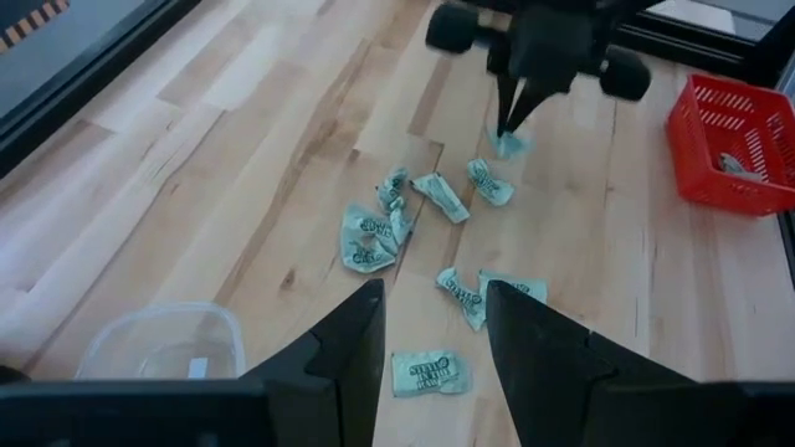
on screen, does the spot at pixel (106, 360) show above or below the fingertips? below
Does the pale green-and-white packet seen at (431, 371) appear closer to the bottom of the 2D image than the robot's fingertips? yes
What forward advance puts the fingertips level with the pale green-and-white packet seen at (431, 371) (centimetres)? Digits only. 15.2
